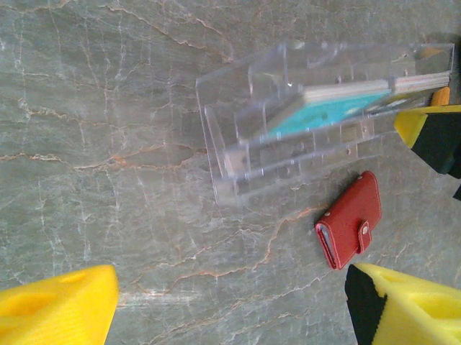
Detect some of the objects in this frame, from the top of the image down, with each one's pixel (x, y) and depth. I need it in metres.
- clear acrylic card holder: [289, 111], 0.161 m
- red leather wallet: [345, 231], 0.319 m

